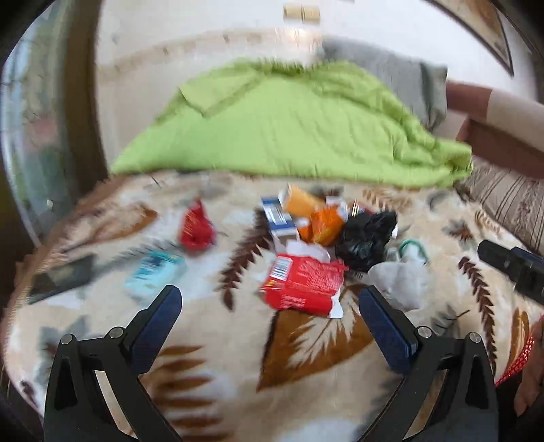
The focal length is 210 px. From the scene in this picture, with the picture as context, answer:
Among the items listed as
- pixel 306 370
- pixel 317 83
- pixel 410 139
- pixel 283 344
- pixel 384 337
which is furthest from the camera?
pixel 317 83

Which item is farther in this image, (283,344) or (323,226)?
(323,226)

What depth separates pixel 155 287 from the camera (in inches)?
7.74

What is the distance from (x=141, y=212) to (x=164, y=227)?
0.247ft

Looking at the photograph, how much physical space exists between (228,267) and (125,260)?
165 mm

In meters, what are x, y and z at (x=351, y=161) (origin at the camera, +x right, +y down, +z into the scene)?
(0.230, -0.186, 0.547)

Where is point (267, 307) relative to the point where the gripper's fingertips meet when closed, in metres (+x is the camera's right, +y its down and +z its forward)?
(-0.004, 0.051, 0.080)

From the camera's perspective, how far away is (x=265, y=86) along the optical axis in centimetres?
57.1

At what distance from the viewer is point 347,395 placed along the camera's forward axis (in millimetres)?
126

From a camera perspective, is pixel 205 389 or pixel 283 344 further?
pixel 283 344

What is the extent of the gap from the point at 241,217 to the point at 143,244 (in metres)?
0.171

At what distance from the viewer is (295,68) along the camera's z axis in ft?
2.176

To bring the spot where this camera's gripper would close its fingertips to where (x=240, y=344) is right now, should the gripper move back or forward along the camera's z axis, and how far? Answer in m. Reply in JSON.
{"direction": "forward", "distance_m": 0.040}

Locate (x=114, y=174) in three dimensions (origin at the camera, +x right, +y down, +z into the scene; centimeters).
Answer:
(-51.6, -17.1, 53.5)

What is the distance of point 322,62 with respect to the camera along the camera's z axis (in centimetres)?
65.2

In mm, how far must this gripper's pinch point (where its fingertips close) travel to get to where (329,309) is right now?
96

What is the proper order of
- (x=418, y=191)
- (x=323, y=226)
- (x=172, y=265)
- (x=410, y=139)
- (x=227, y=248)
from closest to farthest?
(x=172, y=265)
(x=323, y=226)
(x=227, y=248)
(x=418, y=191)
(x=410, y=139)

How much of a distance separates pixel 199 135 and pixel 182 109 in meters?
0.161

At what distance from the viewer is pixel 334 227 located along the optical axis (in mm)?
256

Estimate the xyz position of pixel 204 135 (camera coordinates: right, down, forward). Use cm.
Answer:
(-18.4, -25.2, 51.7)

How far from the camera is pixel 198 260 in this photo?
0.264 metres

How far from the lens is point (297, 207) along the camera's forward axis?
1.001ft

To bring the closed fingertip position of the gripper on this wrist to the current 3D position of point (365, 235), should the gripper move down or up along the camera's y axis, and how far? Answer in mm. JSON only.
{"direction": "up", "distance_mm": 24}

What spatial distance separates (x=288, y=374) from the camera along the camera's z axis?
0.482 feet

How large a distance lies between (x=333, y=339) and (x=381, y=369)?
2.33 inches

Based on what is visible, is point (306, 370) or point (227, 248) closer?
point (306, 370)

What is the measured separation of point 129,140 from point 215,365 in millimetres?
1149
